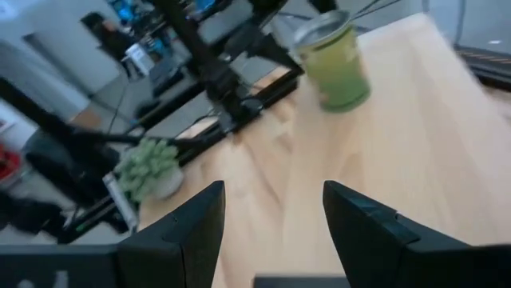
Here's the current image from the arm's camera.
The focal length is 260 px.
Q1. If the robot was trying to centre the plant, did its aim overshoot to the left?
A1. No.

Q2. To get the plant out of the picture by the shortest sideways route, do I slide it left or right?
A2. Left.

